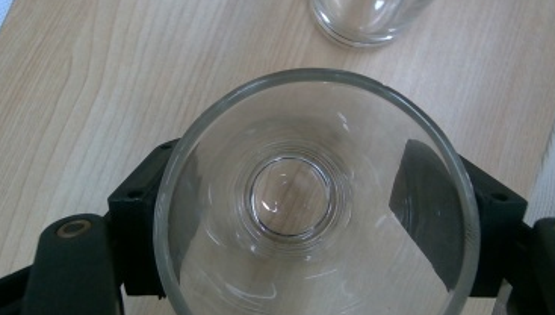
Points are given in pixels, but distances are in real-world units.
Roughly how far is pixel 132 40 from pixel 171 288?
153mm

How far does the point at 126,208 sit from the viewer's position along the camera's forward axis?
0.233 ft

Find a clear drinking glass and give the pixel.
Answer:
(315, 212)

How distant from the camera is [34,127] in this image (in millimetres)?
173

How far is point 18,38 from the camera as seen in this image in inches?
6.89

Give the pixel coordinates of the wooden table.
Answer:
[102, 82]

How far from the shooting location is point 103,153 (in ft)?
0.568

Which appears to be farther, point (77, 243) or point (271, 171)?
point (271, 171)

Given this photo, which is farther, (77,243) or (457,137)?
(457,137)

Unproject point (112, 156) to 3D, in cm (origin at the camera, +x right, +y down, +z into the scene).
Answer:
(-8.8, 0.0, 17.3)

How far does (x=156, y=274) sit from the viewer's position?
7.5 centimetres

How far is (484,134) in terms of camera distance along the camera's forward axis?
0.175 metres

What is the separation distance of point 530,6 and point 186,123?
19.5cm

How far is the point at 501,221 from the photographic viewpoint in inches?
2.89

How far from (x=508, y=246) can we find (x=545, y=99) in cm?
14.4

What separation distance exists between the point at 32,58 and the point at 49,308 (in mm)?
179

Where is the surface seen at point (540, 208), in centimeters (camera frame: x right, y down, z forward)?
(15.2, 2.9, 19.3)

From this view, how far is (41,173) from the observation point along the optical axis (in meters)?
0.173
